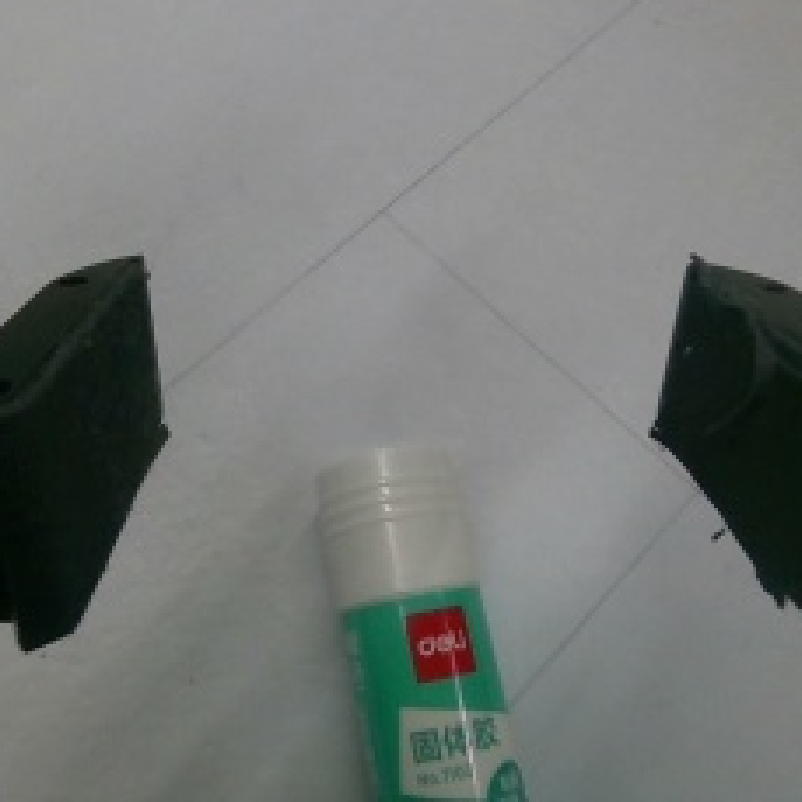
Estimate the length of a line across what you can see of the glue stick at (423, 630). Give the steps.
True size: about 2.3 cm
Opposite edges: (347, 647), (484, 618)
Size in the image = sqrt((484 - 347)^2 + (647 - 618)^2) = 140 px
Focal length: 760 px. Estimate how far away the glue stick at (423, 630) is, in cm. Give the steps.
Distance = focal length * true size / size in the image = 760 * 2.3 / 140 = 12.5 cm
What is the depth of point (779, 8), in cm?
20.0
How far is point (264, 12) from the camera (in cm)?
19.7
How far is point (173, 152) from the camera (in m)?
0.180
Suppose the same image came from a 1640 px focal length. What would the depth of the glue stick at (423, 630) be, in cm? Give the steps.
Distance = focal length * true size / size in the image = 1640 * 2.3 / 140 = 26.9 cm
